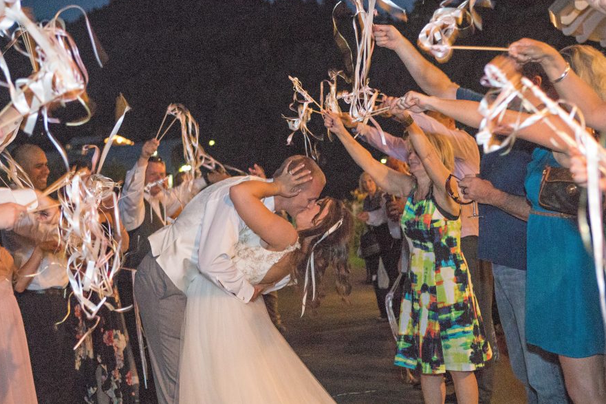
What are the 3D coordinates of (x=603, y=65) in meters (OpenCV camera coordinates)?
(1.42, -0.64, 3.13)

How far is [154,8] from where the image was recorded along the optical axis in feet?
143

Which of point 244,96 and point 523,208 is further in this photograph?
point 244,96

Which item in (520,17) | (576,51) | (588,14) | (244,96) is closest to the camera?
(576,51)

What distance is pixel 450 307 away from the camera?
4414 millimetres

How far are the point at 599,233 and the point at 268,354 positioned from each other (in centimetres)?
248

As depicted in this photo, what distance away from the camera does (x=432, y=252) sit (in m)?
4.52

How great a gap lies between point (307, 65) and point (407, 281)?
22.0 metres

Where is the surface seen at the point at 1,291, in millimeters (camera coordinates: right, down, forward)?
(-1875, 555, 4089)

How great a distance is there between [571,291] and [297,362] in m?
1.62

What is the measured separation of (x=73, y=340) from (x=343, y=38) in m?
3.12

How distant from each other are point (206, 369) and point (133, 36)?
38.6 metres

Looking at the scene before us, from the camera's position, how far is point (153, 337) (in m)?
4.26

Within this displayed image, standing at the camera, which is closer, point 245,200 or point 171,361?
point 245,200

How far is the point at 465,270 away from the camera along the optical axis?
4.50 metres

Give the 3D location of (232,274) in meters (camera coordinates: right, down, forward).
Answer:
(-0.40, 0.41, 3.70)

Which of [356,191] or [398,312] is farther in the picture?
[356,191]

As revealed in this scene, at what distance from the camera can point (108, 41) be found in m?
40.4

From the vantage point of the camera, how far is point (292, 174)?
393cm

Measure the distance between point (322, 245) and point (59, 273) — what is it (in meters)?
1.99

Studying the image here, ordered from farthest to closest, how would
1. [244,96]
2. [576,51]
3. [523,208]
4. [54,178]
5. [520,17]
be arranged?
[244,96] → [54,178] → [520,17] → [523,208] → [576,51]

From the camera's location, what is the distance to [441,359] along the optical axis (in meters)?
4.39

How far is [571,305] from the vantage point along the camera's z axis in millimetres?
3194
